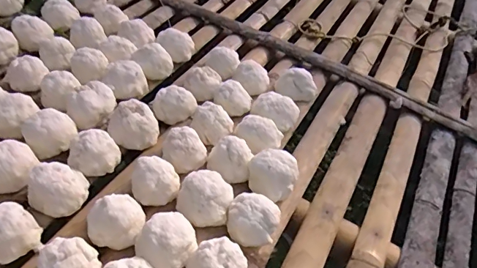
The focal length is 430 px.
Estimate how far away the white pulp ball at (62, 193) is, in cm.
59.5
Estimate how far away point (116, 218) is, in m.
0.55
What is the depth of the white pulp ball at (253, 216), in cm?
61.1
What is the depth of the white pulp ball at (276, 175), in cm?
67.1
